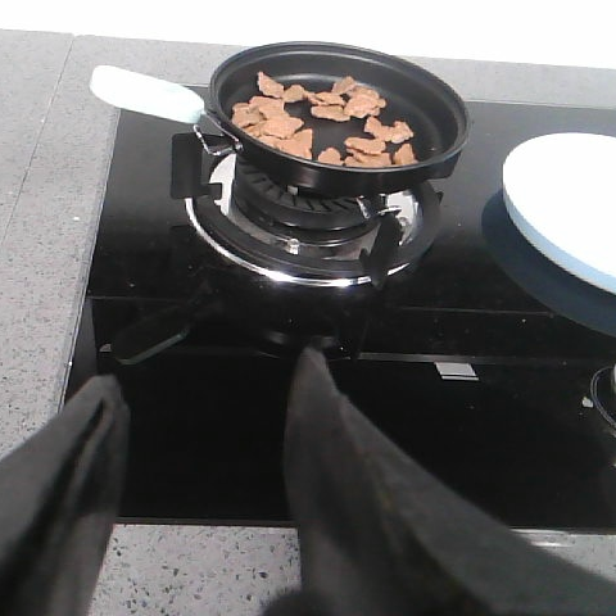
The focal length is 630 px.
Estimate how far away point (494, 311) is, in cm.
39.5
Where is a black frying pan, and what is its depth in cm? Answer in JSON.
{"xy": [419, 99], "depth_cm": 43.4}
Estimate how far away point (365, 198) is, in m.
0.370
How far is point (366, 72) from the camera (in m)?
0.455
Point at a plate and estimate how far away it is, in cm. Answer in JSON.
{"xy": [565, 179], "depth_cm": 49.5}
